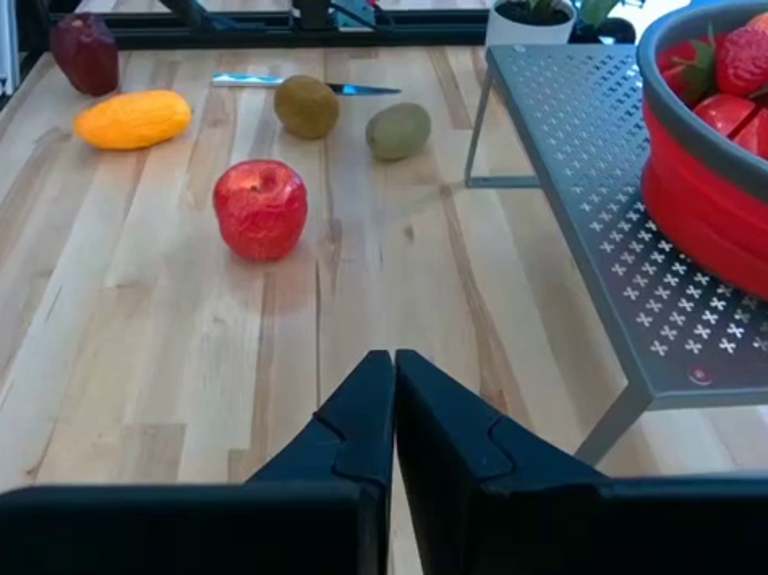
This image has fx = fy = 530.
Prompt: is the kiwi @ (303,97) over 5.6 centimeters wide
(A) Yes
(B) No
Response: (A)

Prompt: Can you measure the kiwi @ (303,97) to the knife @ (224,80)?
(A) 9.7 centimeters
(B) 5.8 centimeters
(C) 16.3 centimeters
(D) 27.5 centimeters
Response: (C)

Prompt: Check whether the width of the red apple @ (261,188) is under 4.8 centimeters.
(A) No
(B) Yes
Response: (A)

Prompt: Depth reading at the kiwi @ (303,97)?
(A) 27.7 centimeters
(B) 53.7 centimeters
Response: (B)

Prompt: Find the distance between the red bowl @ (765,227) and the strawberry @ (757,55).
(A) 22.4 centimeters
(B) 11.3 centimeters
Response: (B)

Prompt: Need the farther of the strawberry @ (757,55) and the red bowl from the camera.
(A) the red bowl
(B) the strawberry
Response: (B)

